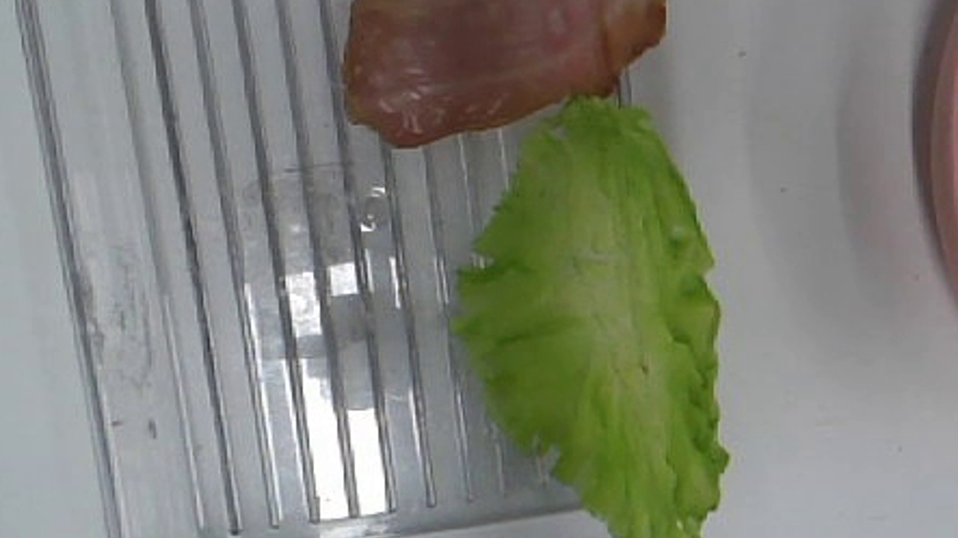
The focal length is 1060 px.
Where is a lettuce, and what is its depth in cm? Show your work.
Position in the image: (584, 325)
Opposite edges: (574, 100), (598, 514)
Span in the image = sqrt((598 - 574)^2 + (514 - 100)^2) = 415 px
Physical span: about 10.9 cm
Distance from the camera = focal length * physical span / span in the image = 1060 * 10.9 / 415 = 27.8 cm
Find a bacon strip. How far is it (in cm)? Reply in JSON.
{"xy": [466, 37], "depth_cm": 28.1}
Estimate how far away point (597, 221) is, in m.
0.269
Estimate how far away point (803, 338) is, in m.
0.310
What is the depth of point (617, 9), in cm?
22.6
